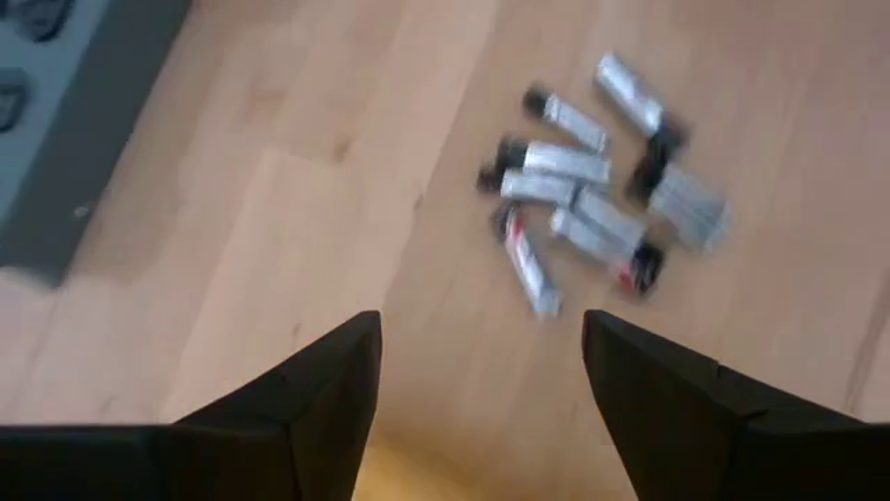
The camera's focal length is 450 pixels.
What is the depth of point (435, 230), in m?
0.210
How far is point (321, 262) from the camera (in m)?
0.220
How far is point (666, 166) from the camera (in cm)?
18.9
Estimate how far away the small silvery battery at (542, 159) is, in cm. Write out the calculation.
Real size ≈ 4.9 cm
Edge pixels: (499, 150), (609, 173)
Apparent size = √((609 - 499)² + (173 - 150)²) = 112 px
Depth = focal length × real size / apparent size = 450 × 4.9 / 112 = 19.7 cm
